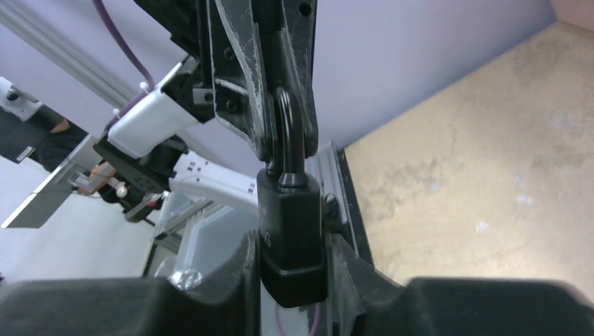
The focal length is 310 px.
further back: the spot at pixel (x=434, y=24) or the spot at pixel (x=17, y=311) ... The spot at pixel (x=434, y=24).
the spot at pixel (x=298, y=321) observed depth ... 54.5 cm.
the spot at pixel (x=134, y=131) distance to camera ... 39.7 cm.
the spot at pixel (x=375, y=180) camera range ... 64.3 cm.
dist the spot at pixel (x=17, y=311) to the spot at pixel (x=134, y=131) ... 41.8 cm.
